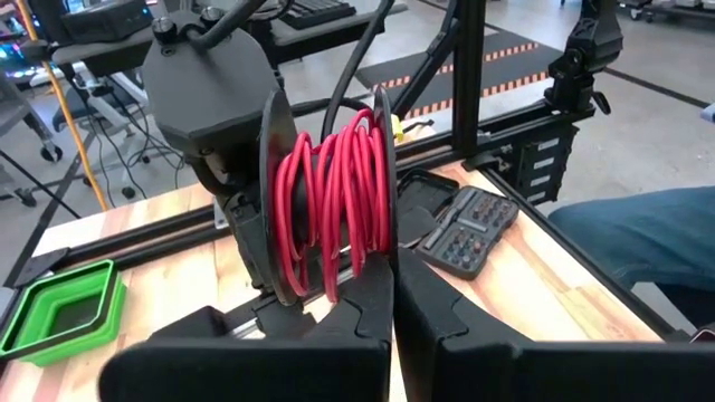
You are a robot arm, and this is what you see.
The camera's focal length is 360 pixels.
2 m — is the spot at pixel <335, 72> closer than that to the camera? No.
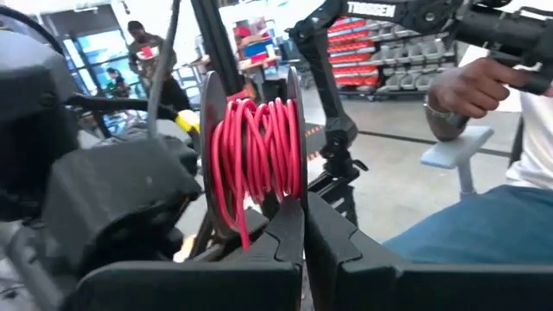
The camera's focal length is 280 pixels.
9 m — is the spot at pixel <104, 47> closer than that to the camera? Yes.
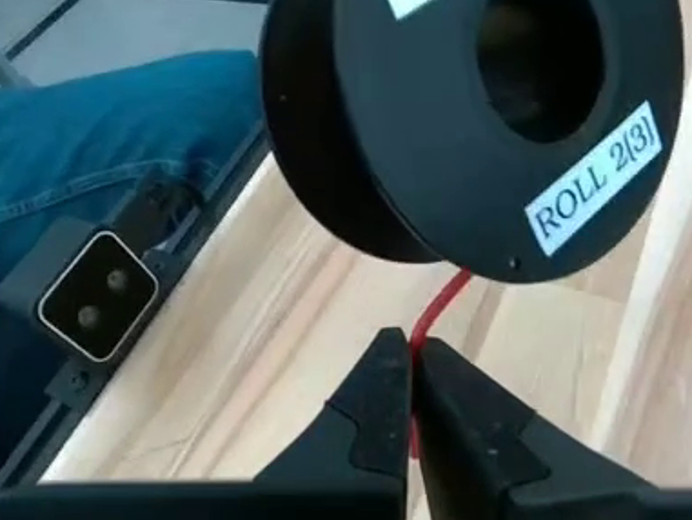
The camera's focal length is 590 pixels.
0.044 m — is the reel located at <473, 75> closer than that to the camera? No.
